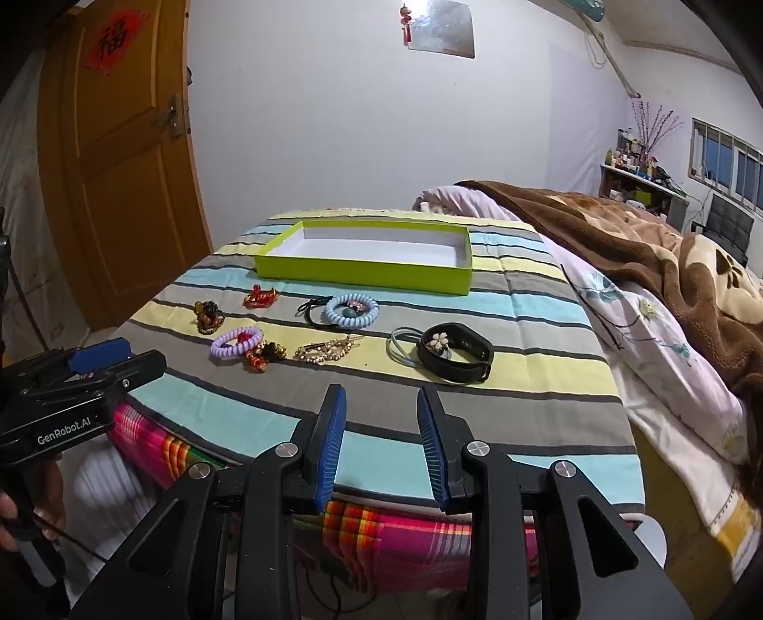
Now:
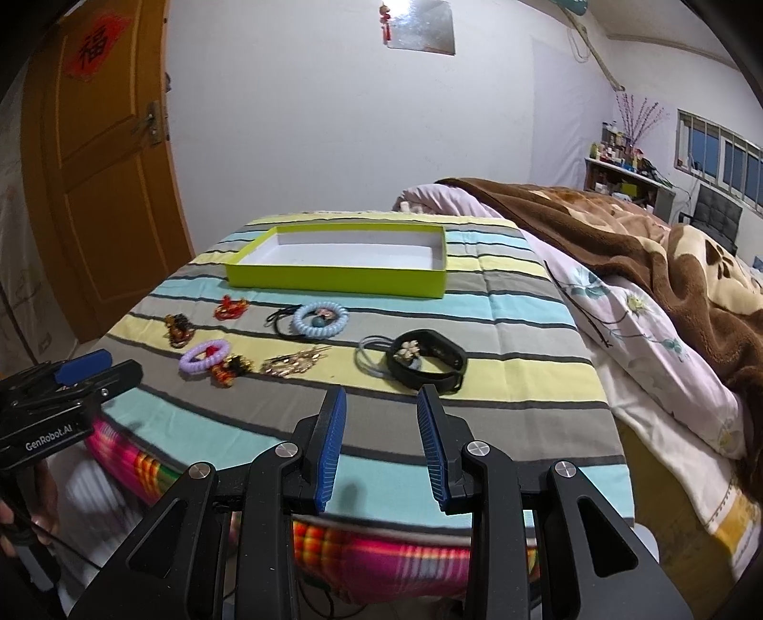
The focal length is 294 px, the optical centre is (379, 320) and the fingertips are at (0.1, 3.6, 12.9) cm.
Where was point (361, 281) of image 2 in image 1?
[390, 276]
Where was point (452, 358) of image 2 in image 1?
[480, 351]
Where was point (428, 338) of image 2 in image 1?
[457, 331]
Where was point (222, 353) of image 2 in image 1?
[255, 339]
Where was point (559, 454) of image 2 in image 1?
[576, 442]
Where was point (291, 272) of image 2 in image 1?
[320, 264]
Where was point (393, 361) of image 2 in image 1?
[424, 351]
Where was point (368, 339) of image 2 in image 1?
[399, 330]
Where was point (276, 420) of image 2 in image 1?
[311, 404]
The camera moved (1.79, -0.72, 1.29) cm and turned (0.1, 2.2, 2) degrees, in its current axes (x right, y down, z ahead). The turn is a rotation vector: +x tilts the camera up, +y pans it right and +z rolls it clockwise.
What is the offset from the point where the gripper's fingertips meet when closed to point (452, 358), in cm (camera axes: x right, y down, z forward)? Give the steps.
Match in image 1: (480, 351)
Lens distortion: too large to triangulate
Depth ~ 22.6 cm
Right of the camera ~ 5.8 cm
Down from the camera ~ 3.0 cm
Offset = (right, down, depth) - fingertips = (5.8, 3.0, 22.6) - (0.1, 3.6, 12.9) = (5.7, -0.6, 9.7) cm
Would closing now pinch that exact spot? no
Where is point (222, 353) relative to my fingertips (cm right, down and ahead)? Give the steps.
Match in image 1: (255, 339)
Lens distortion: too large to triangulate
Depth ~ 23.0 cm
Right of the camera ~ -13.7 cm
Down from the camera ~ 2.9 cm
Offset = (right, down, depth) - fingertips = (-13.7, 2.9, 23.0) - (0.1, 3.6, 12.9) = (-13.8, -0.7, 10.1) cm
Would closing now pinch that exact spot? no
